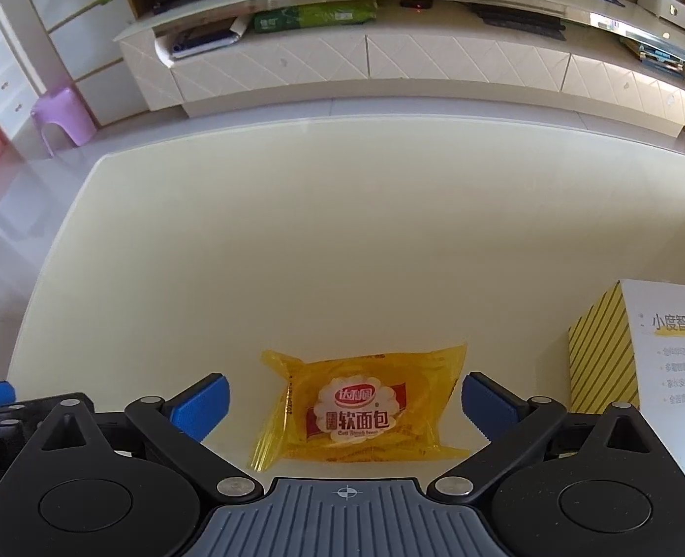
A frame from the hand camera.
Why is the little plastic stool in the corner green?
The stool is actually purple, not green.
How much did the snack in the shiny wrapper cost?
Can't tell from the photo.
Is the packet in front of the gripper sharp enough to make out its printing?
Yes, it's fairly clear.
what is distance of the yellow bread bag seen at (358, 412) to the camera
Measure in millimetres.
Its depth is about 166 millimetres.
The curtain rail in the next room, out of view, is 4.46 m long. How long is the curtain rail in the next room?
4.46 m
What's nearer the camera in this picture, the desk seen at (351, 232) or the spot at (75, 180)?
The nearer one is the desk seen at (351, 232).
